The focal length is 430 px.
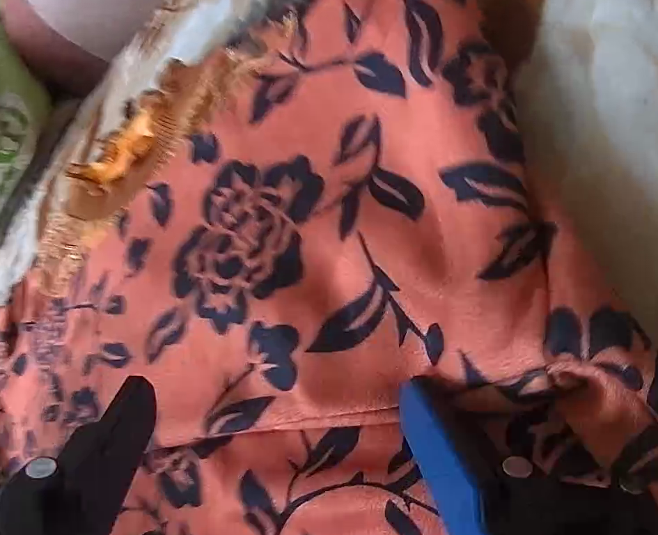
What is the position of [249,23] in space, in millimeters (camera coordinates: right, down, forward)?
(-45, -152, 231)

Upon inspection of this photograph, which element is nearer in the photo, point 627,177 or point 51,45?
point 627,177

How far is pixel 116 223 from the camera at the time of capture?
9.08 inches

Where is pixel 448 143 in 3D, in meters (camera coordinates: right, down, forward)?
(0.034, -0.034, 0.112)

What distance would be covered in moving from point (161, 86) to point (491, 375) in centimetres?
25.0

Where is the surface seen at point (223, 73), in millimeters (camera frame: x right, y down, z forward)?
(-55, -106, 211)

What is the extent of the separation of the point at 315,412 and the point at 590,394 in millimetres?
74

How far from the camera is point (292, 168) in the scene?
153 mm

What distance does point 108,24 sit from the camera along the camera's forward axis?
0.375 metres

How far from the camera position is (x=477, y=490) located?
0.069 meters

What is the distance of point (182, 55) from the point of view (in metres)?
0.275

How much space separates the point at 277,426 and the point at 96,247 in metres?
0.186

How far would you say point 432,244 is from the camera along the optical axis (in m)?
0.111

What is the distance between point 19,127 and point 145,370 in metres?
0.382

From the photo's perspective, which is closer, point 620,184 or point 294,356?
point 620,184

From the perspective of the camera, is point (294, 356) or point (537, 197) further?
point (294, 356)

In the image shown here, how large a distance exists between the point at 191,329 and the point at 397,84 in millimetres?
116

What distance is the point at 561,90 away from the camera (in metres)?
0.113

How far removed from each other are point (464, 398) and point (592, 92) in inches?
3.86

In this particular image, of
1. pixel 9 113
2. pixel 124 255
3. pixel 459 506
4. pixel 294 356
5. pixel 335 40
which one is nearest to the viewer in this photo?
pixel 459 506

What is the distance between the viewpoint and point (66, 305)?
23.6 cm

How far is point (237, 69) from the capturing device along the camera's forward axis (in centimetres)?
20.2

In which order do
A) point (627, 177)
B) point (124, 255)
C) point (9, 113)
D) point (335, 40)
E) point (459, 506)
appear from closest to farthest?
point (459, 506) < point (627, 177) < point (335, 40) < point (124, 255) < point (9, 113)
